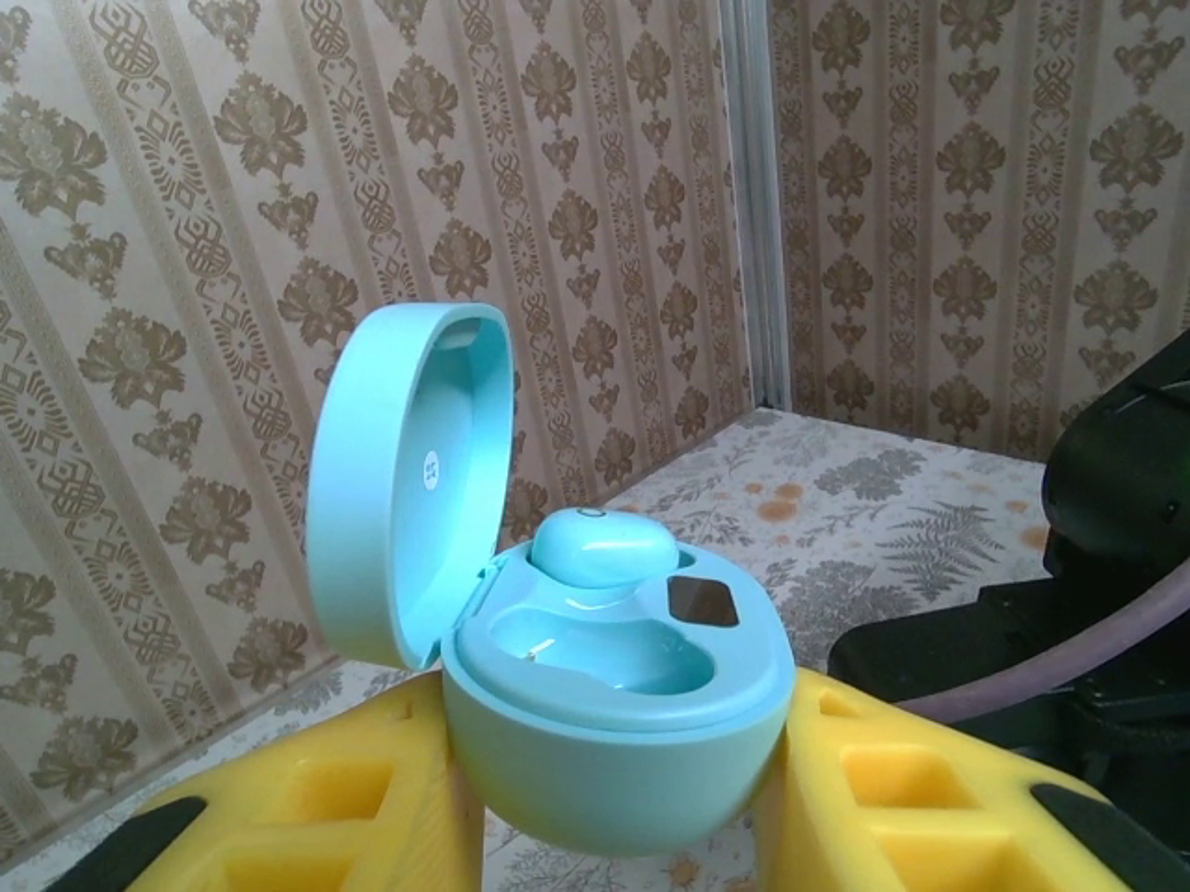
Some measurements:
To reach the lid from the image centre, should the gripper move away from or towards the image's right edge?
away from
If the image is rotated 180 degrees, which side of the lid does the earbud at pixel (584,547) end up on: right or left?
left
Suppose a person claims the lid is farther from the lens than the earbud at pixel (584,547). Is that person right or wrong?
wrong
